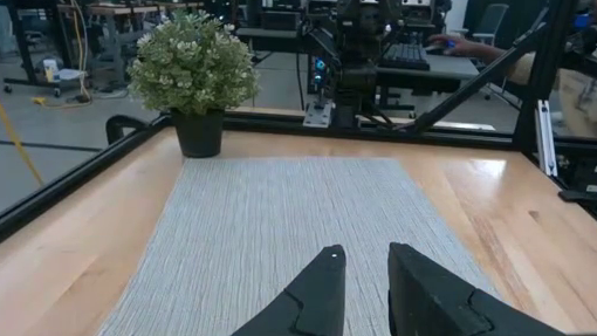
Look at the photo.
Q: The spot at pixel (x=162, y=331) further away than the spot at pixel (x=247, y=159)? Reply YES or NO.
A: NO
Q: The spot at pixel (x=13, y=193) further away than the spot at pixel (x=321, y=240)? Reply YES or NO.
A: YES
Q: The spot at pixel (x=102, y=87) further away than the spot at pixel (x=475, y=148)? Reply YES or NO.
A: YES
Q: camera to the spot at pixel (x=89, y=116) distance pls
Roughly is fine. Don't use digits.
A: three hundred fifty-seven centimetres
